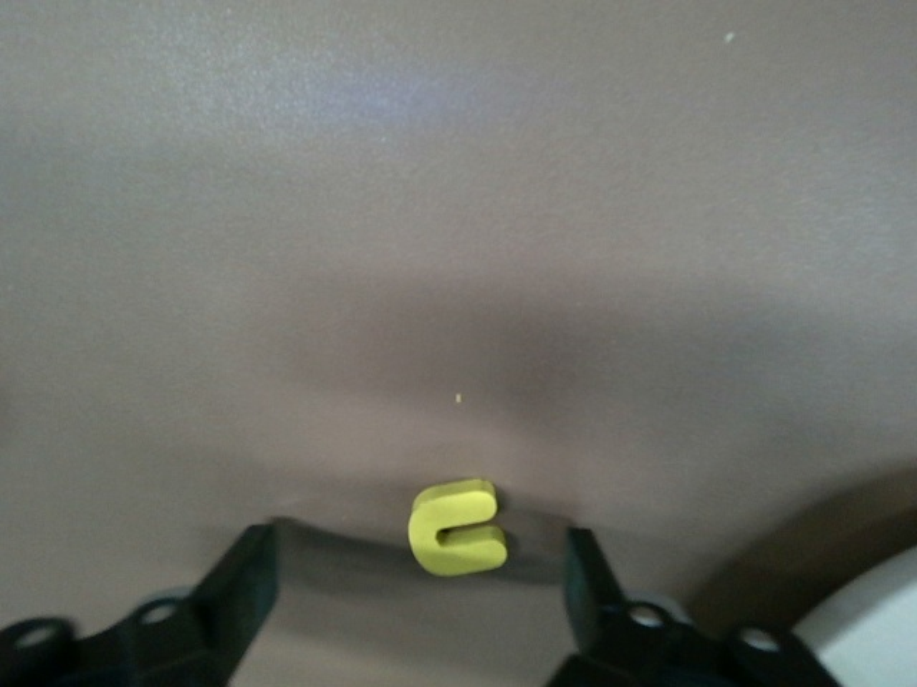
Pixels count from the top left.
Q: What side-to-side motion aligns the claw with the yellow letter @ 456,504?
A: The lateral offset of the yellow letter @ 456,504 from the gripper fingertips is 1 cm to the right.
Q: How far does the yellow letter @ 456,504 lie from the point of view of this shot?
A: The yellow letter @ 456,504 appears at a camera distance of 14 cm.
Q: What's the vertical misalignment between the gripper heading and the yellow letter @ 456,504, seen in the wrist cam?
A: In end-effector coordinates, the vertical delta from the gripper's pointing axis to the yellow letter @ 456,504 is 2 cm up.
